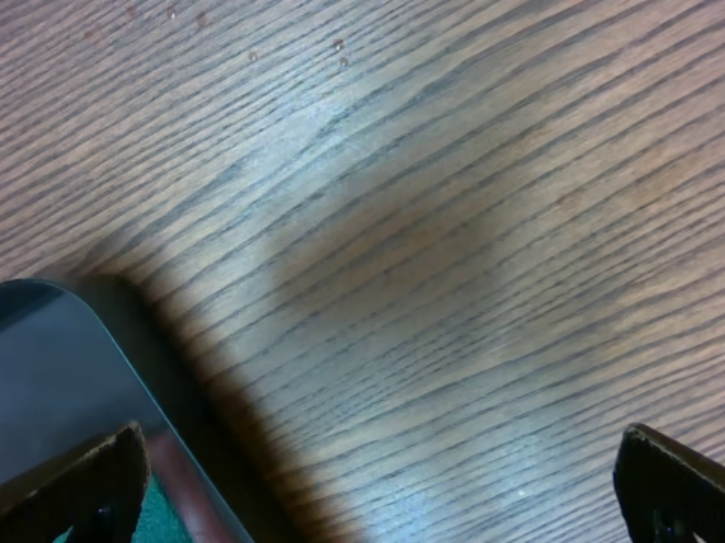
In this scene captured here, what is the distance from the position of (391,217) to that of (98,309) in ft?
0.361

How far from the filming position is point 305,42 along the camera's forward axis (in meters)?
0.182

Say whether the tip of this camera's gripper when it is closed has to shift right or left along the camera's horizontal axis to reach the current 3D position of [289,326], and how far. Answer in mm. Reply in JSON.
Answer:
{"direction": "left", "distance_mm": 33}

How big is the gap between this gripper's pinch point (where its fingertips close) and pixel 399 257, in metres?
0.111

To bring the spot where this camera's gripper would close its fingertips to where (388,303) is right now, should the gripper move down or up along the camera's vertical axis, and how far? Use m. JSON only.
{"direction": "up", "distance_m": 0.021}

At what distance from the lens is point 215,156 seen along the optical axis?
19.2cm

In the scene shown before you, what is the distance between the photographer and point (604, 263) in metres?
0.196

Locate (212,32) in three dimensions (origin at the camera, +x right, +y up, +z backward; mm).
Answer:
(-56, 89, -182)

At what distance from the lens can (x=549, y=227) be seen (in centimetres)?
19.3

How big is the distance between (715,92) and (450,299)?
129mm

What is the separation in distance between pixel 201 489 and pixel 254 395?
0.163ft

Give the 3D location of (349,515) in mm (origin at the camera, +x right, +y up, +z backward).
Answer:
(-6, -111, -222)

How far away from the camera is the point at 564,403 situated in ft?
0.684

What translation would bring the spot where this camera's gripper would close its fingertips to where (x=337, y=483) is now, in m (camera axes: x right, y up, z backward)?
(-0.014, -0.060, -0.124)

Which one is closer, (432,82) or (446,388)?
(432,82)

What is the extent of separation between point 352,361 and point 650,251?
5.12 inches

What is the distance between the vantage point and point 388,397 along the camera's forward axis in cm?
21.0

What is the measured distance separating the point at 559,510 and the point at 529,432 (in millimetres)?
43

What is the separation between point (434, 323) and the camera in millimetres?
203

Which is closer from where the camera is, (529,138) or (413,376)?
(529,138)

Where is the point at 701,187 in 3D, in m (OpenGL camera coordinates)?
(0.135, 0.033, -0.189)

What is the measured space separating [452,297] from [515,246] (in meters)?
0.033

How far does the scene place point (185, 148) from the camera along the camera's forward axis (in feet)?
0.627

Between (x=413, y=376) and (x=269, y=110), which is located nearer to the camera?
(x=269, y=110)

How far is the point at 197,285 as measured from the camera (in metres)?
0.202
